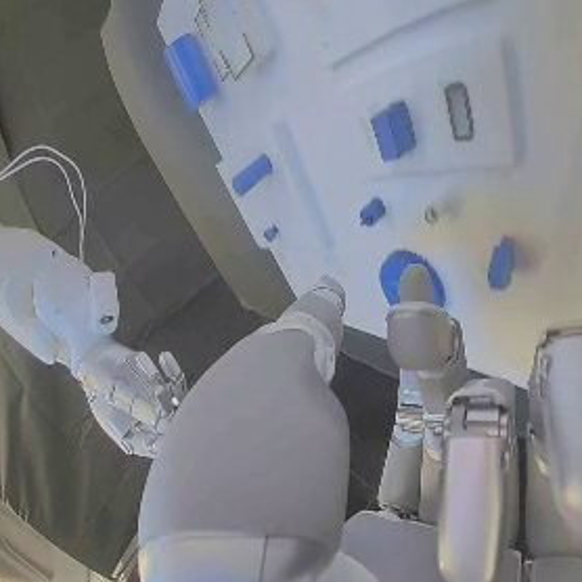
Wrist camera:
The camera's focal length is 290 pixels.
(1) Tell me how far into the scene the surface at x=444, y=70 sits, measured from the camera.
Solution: 112 millimetres.
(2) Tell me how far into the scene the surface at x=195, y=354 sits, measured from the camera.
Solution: 1238 millimetres.
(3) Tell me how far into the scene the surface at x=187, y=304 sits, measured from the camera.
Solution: 1189 millimetres.
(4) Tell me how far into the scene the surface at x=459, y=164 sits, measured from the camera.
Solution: 132 millimetres.
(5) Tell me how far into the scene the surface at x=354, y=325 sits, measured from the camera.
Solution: 361 millimetres.
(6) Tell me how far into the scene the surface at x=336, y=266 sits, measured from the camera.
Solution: 313 millimetres.
